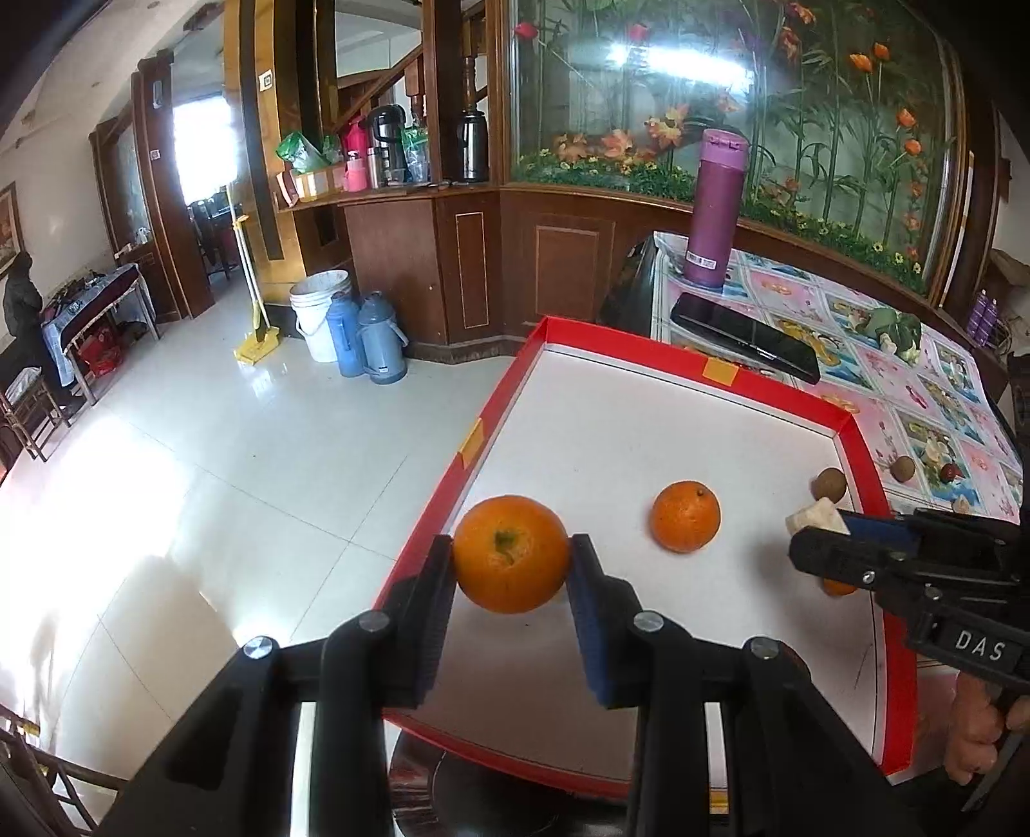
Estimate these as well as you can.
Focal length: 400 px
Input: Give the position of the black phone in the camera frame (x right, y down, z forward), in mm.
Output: [246, -102, 330]
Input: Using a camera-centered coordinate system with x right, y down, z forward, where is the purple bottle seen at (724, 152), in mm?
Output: [263, -356, 331]
